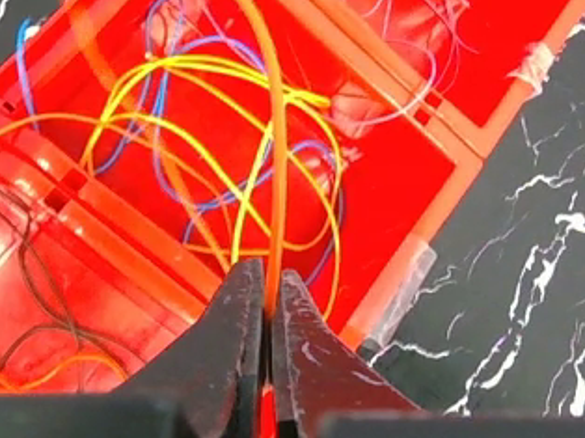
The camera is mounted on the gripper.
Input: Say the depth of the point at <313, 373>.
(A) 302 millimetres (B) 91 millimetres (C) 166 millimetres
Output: B
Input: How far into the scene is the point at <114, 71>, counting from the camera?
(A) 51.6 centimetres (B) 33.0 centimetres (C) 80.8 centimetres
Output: B
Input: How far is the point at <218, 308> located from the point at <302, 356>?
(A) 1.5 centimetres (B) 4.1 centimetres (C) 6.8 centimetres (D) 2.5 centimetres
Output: D
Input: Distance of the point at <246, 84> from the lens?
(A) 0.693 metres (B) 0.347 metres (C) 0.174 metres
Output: B
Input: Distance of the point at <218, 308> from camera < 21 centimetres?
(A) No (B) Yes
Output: B
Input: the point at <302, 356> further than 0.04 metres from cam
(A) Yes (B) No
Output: A
